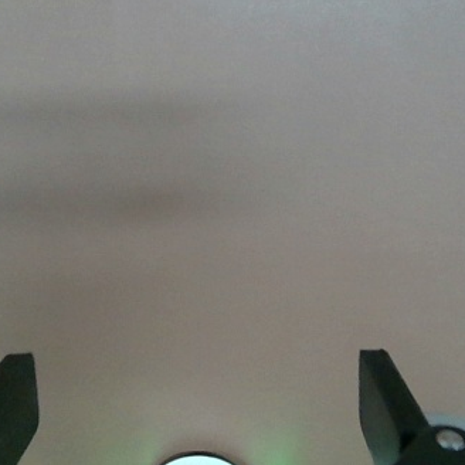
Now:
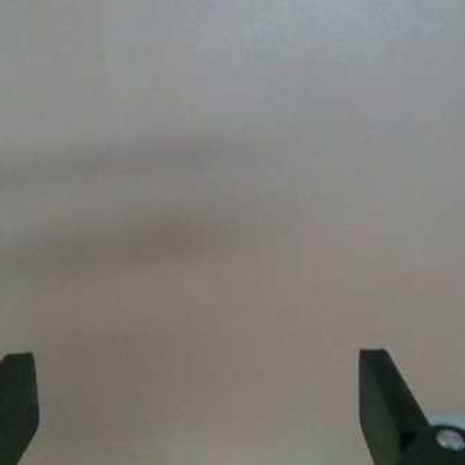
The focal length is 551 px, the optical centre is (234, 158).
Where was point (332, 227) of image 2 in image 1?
[329, 200]
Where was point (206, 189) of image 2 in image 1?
[204, 149]
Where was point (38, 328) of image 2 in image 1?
[20, 275]
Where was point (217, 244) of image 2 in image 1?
[210, 207]
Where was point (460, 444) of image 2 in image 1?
on the gripper
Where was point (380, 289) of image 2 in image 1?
[370, 267]
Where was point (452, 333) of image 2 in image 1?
[436, 317]
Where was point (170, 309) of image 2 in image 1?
[156, 268]
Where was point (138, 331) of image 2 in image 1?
[121, 287]
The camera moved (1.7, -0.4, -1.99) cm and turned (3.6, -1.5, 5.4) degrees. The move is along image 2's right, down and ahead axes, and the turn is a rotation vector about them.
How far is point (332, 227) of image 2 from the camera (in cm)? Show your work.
In image 1: (329, 200)
Lens distortion: small
With the camera's turn undone = (329, 200) rotated by (-3.6, 1.5, -5.4) degrees = (350, 225)
Parallax in x = 350 - 332 = 18 px
Pixels from centre = 350 - 234 = 116 px
Depth = (focal length × move right - pixels from centre × move ahead) / parallax = (551 × 1.7 - 116 × (-1.99)) / 18 = (936.7 - (-230.84)) / 18 = 1167.54 / 18 = 64.9 cm
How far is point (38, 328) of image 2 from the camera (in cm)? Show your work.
In image 1: (20, 275)
Lens distortion: small
With the camera's turn undone = (20, 275) rotated by (-3.6, 1.5, -5.4) degrees = (47, 330)
Parallax in x = 47 - 38 = 9 px, too small to triangulate
Estimated depth ≈ 67.3 cm
